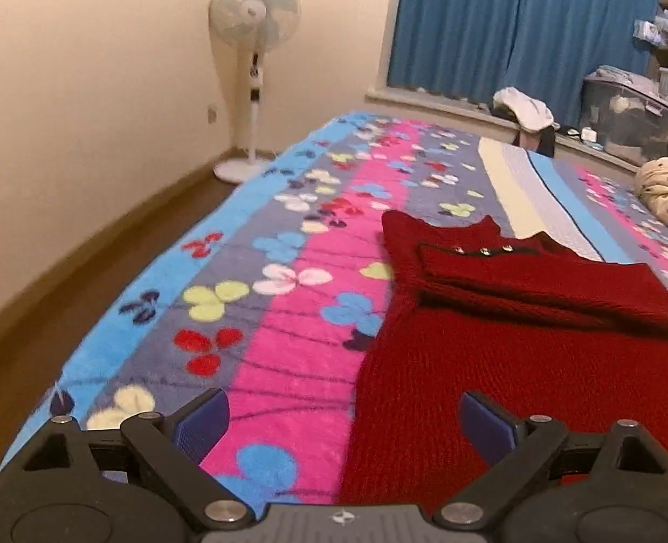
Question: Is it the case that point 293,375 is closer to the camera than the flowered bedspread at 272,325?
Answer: yes

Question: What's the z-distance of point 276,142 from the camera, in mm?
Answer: roughly 2220 mm

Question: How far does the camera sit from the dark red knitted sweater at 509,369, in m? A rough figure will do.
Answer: roughly 0.34 m

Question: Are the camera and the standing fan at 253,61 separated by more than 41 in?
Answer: yes

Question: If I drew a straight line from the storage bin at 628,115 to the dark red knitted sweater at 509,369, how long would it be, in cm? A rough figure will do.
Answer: roughly 233 cm

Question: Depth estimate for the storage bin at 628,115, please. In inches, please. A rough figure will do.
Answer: roughly 69 in

